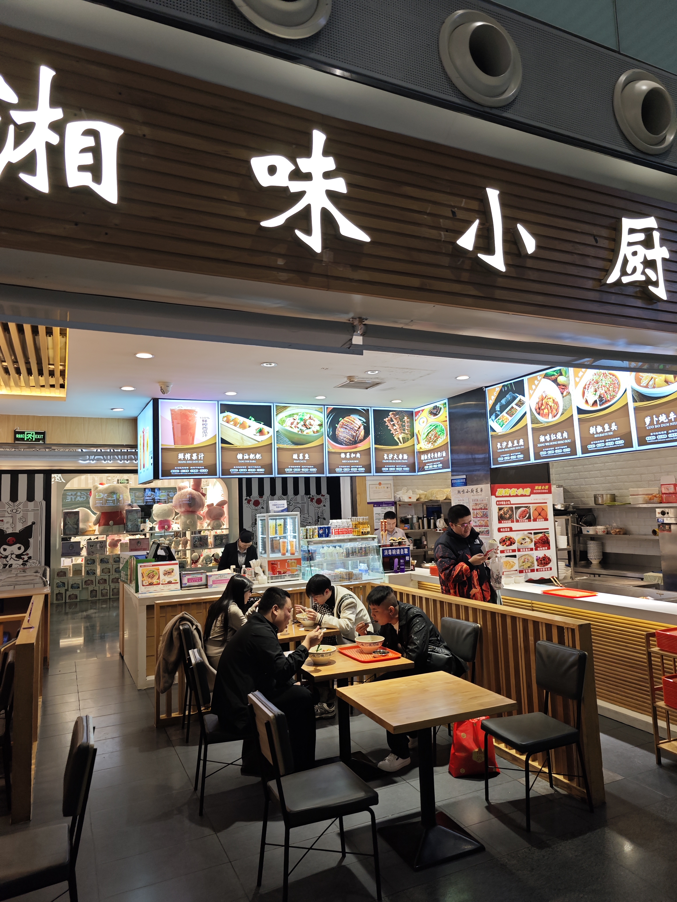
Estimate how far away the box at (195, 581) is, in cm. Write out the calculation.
Edge pixels: (180, 580), (207, 578)
Actual size ≈ 29.4 cm
Apparent size = √((207 − 180)² + (580 − 578)²) = 27 px
Focal length ≈ 600 px
Depth = focal length × actual size / apparent size = 600 × 29.4 / 27 = 653.3 cm
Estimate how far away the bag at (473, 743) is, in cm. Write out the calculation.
Edge pixels: (474, 717), (474, 776)
Actual size ≈ 39.6 cm
Apparent size = 776 − 717 = 59 px
Depth = focal length × actual size / apparent size = 600 × 39.6 / 59 = 402.7 cm
